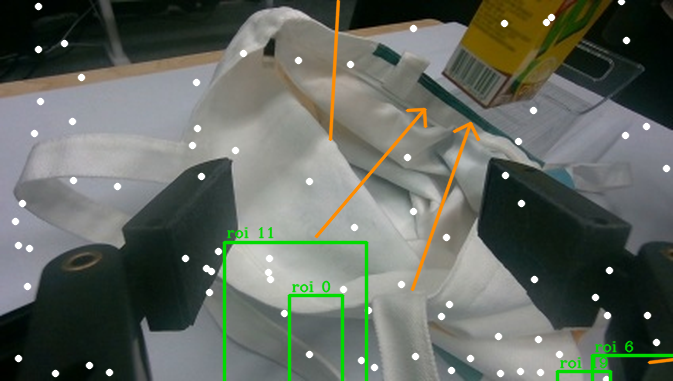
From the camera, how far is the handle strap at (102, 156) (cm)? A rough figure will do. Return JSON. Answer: {"result_cm": 18}
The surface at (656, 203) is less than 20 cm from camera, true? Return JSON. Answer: {"result": false}
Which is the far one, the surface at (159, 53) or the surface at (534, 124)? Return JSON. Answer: {"result": "surface at (159, 53)"}
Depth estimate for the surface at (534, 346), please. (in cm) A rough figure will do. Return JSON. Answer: {"result_cm": 21}
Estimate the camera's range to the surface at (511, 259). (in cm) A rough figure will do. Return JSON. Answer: {"result_cm": 10}
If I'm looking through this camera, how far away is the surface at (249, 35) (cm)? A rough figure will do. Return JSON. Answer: {"result_cm": 22}
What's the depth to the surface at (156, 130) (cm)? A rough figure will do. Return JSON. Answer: {"result_cm": 33}
